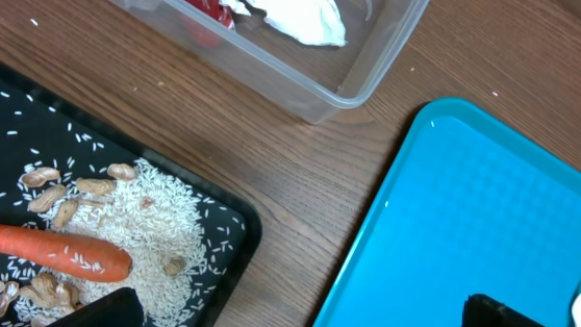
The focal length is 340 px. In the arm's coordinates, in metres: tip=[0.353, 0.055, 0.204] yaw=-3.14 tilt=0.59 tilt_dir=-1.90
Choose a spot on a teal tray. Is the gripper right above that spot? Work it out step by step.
Teal tray: at (493, 223)
Spot straight below the gripper: (251, 247)
Error right in the picture ≈ 0.249 m
Error up in the picture ≈ 0.023 m
Picture right, in the arm's axes = (cos(yaw), sin(yaw)) = (cos(-3.14), sin(-3.14)) = (-1.000, -0.002)
Picture up, in the arm's axes = (-sin(yaw), cos(yaw)) = (0.002, -1.000)
Move = error right · picture right + error up · picture up = 0.249 · (-1.000, -0.002) + 0.023 · (0.002, -1.000) = (-0.249, -0.023) m
New position = tip + move = (0.353, 0.055) + (-0.249, -0.023) = (0.104, 0.032) m
Distance to move = √((-0.249)² + (-0.023)²) = 0.250 m
Lined up (within 0.02 m)? 0.250 ≥ 0.02, so no
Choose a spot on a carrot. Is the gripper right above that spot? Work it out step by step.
Carrot: at (39, 247)
Spot straight below the gripper: (251, 247)
Error right in the picture ≈ -0.159 m
Error up in the picture ≈ 0.001 m
Picture right, in the arm's axes = (cos(yaw), sin(yaw)) = (cos(-3.14), sin(-3.14)) = (-1.000, -0.002)
Picture up, in the arm's axes = (-sin(yaw), cos(yaw)) = (0.002, -1.000)
Move = error right · picture right + error up · picture up = -0.159 · (-1.000, -0.002) + 0.001 · (0.002, -1.000) = (0.159, -0.001) m
New position = tip + move = (0.353, 0.055) + (0.159, -0.001) = (0.512, 0.054) m
Distance to move = √(0.159² + (-0.001)²) = 0.159 m
Lined up (within 0.02 m)? 0.159 ≥ 0.02, so no
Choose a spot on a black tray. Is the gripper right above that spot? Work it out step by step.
Black tray: at (0, 154)
Spot straight below the gripper: (251, 247)
Error right in the picture ≈ -0.200 m
Error up in the picture ≈ 0.073 m
Picture right, in the arm's axes = (cos(yaw), sin(yaw)) = (cos(-3.14), sin(-3.14)) = (-1.000, -0.002)
Picture up, in the arm's axes = (-sin(yaw), cos(yaw)) = (0.002, -1.000)
Move = error right · picture right + error up · picture up = -0.200 · (-1.000, -0.002) + 0.073 · (0.002, -1.000) = (0.200, -0.073) m
New position = tip + move = (0.353, 0.055) + (0.200, -0.073) = (0.553, -0.018) m
Distance to move = √(0.200² + (-0.073)²) = 0.213 m
Lined up (within 0.02 m)? 0.213 ≥ 0.02, so no
